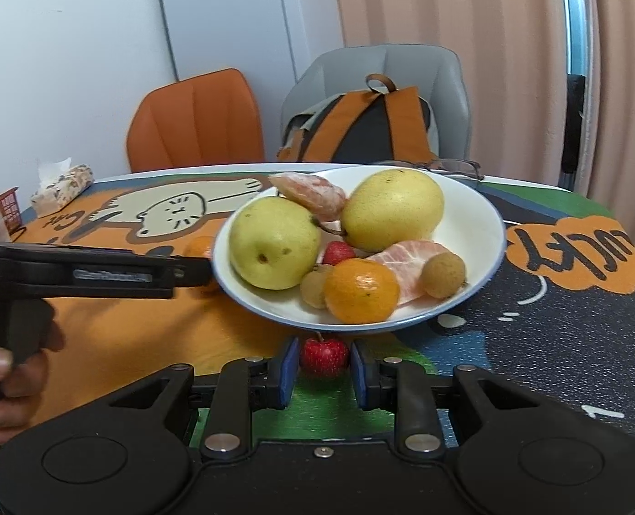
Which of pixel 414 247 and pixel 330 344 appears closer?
pixel 330 344

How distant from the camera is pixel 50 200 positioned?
52.4 centimetres

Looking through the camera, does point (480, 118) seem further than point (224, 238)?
Yes

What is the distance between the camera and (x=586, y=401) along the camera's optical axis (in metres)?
0.129

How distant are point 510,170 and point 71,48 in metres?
1.708

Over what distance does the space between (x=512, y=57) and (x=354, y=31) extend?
661mm

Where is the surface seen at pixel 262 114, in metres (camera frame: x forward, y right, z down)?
(1.070, -0.186, -0.481)

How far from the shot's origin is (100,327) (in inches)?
9.46

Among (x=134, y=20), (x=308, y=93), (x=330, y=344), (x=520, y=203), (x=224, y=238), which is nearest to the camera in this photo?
(x=330, y=344)

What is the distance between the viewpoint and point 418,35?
111.6cm

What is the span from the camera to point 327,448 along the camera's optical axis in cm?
5.6

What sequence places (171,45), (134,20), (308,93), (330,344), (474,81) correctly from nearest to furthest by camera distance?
(330,344) < (308,93) < (134,20) < (171,45) < (474,81)

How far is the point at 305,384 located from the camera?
0.585ft

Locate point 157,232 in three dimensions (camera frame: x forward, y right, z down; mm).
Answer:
(365, -186, -30)

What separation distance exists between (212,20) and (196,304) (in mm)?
1112

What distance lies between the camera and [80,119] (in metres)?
0.797

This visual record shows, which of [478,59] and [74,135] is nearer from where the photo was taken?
[74,135]

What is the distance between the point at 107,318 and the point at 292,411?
188 millimetres

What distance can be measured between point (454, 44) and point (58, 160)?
1447mm

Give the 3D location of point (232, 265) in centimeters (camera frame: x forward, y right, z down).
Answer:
(22.3, -5.7, 0.5)

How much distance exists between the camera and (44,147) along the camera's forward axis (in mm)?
704

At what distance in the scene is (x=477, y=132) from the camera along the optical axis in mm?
1243

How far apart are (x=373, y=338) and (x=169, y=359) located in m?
0.133
